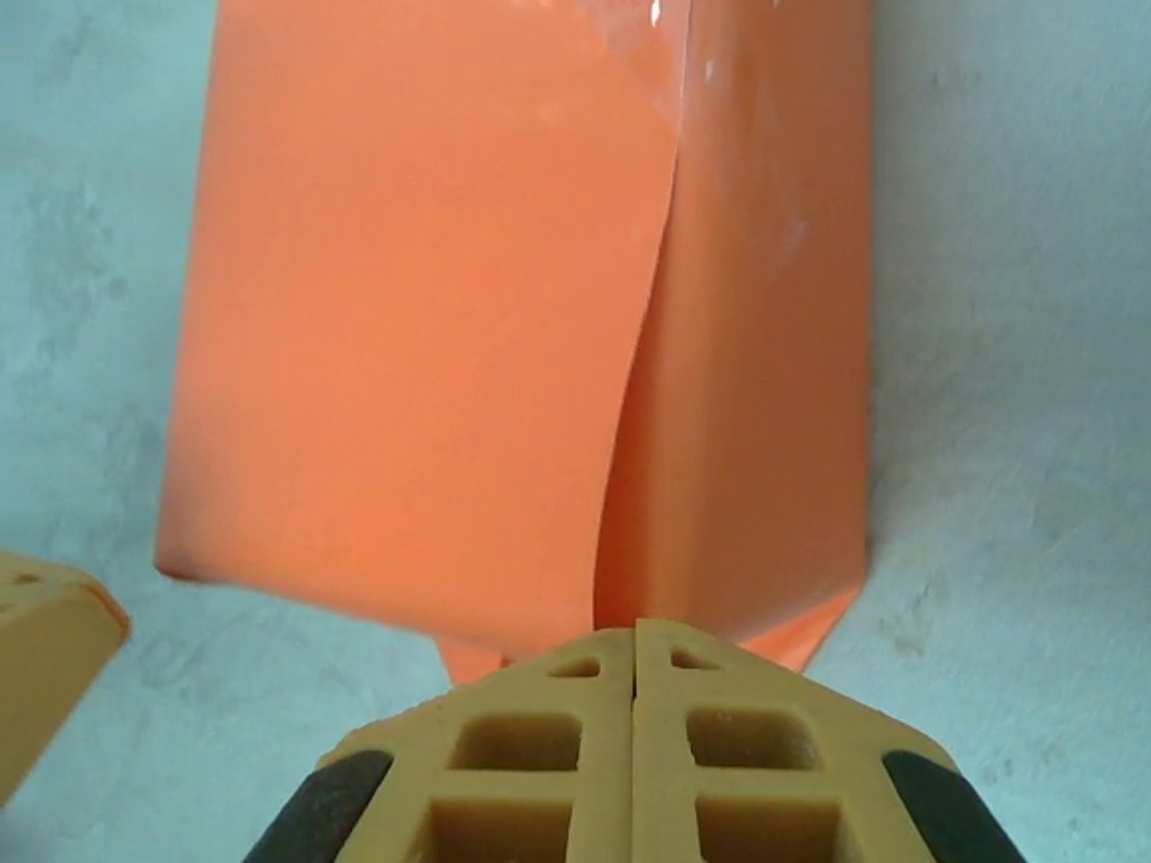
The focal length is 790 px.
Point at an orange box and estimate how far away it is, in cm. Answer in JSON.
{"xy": [523, 353], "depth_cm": 12.1}
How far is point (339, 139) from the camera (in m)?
0.155
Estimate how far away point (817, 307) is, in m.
0.140
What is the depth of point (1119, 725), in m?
0.137
